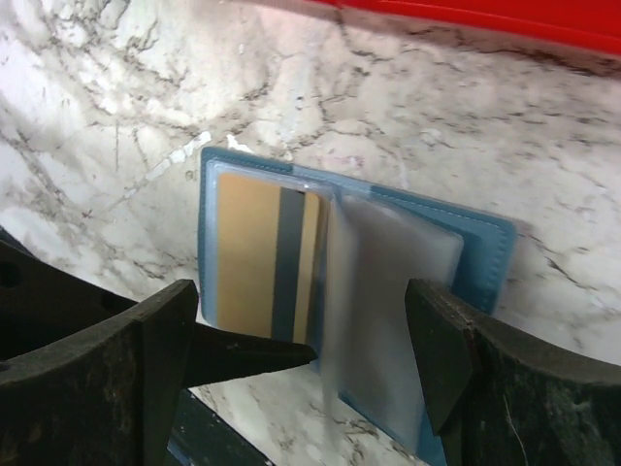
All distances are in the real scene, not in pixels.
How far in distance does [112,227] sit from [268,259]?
146mm

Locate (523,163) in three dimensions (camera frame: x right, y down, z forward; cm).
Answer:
(7.3, -2.4, 14.2)

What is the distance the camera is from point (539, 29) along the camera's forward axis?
0.103m

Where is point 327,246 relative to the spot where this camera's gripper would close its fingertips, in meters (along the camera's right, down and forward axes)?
(0.011, -0.013, 0.039)

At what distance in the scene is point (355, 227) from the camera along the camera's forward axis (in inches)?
7.03

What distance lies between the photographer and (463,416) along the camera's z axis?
0.094m

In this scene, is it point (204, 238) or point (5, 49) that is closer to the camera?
point (204, 238)

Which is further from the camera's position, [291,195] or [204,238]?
[204,238]

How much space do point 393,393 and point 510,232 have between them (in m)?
0.086

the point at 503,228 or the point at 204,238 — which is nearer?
the point at 503,228

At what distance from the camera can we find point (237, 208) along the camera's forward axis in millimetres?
203

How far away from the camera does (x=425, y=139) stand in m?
0.159

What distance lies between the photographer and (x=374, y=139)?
0.558 feet

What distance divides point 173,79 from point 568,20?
18.6cm

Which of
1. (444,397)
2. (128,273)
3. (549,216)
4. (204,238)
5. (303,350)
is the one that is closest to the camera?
(444,397)

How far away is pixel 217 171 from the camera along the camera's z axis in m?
0.211

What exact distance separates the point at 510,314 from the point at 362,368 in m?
0.071

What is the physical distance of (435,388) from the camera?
0.381 feet

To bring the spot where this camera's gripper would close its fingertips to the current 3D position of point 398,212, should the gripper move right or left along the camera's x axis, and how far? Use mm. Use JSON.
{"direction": "right", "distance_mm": 38}

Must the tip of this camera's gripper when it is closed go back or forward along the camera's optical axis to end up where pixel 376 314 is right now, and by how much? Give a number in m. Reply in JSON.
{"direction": "forward", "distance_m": 0.031}

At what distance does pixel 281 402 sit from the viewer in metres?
0.239

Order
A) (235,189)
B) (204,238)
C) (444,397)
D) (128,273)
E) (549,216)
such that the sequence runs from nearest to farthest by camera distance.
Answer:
1. (444,397)
2. (549,216)
3. (235,189)
4. (204,238)
5. (128,273)

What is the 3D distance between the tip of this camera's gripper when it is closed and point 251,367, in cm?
4.6

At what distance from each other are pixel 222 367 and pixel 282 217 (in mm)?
68

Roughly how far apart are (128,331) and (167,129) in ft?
0.540

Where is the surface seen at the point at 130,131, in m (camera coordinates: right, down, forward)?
(-0.107, -0.061, 0.253)

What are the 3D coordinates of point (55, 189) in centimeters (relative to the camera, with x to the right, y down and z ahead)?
(-19.1, -3.2, 31.8)
